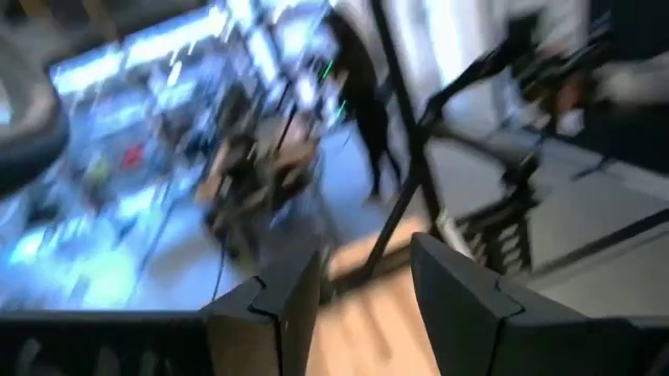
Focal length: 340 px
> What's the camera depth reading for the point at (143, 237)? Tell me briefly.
Roughly 3.70 m from the viewpoint.
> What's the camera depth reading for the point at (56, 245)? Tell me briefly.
Roughly 3.93 m from the viewpoint.
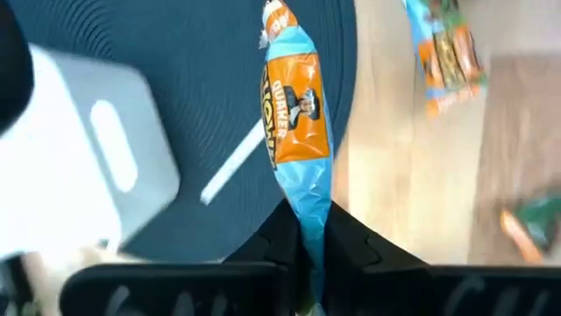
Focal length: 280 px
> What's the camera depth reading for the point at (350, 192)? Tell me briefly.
Roughly 0.22 m from the viewpoint.
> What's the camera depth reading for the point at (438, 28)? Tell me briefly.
Roughly 0.16 m from the viewpoint.
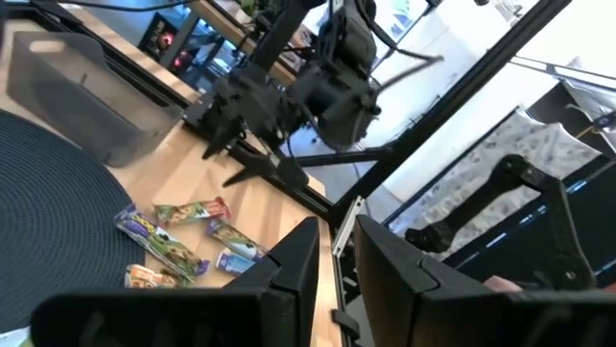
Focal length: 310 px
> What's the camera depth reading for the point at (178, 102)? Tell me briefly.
Roughly 0.69 m from the viewpoint.
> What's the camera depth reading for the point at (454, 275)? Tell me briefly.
Roughly 0.06 m from the viewpoint.
